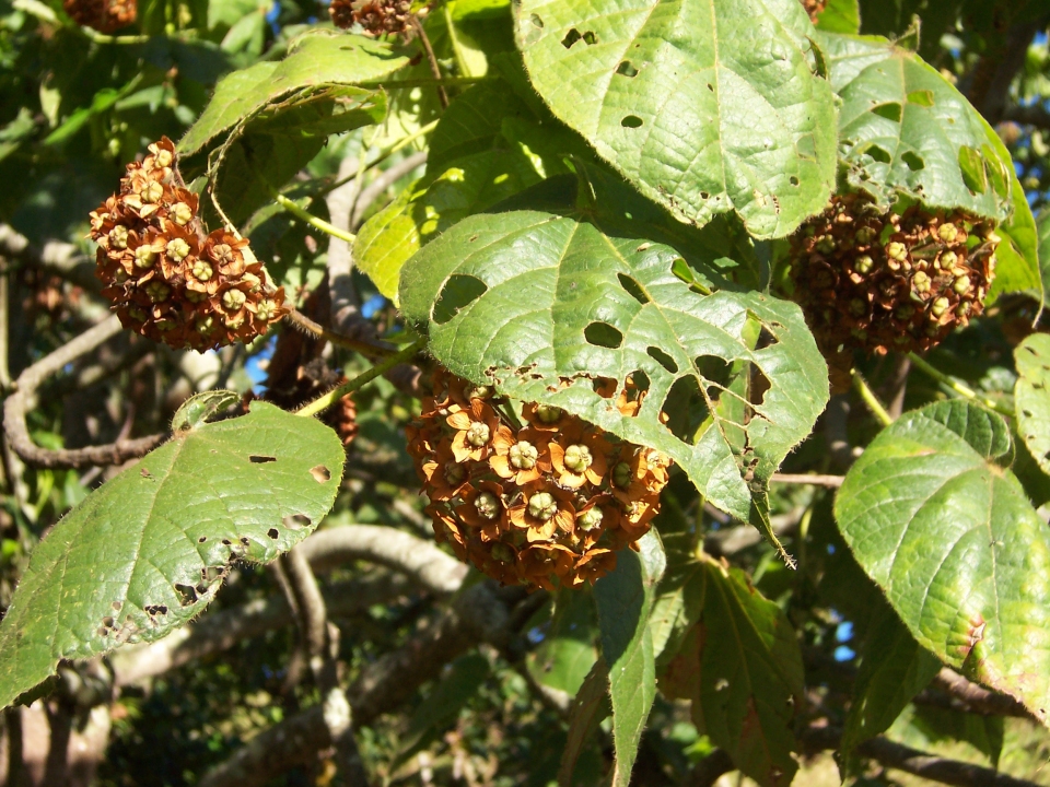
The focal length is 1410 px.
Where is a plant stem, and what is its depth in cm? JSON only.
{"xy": [361, 379], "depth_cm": 51.4}
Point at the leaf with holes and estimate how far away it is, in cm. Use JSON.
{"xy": [620, 332], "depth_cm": 46.8}
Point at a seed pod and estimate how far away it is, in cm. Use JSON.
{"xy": [532, 484], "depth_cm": 47.4}
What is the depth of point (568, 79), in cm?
48.6
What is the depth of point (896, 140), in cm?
55.4
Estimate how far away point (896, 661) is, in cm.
56.1
